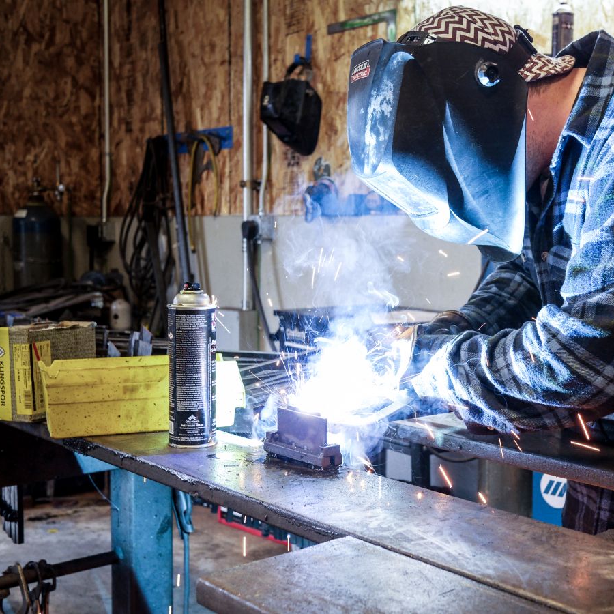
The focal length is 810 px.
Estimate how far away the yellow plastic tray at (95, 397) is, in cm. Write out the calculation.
Edges: (44, 400), (169, 393)
Actual span ≈ 29.1 cm
Span in the image = √((169 - 44)² + (400 - 393)²) = 125 px
Depth = focal length · actual span / span in the image = 810 · 29.1 / 125 = 188.6 cm
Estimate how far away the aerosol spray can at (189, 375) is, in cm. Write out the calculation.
Edges: (192, 282), (191, 448)
Actual span ≈ 35.7 cm
Span in the image = √((192 - 191)² + (448 - 282)²) = 166 px
Depth = focal length · actual span / span in the image = 810 · 35.7 / 166 = 174.2 cm
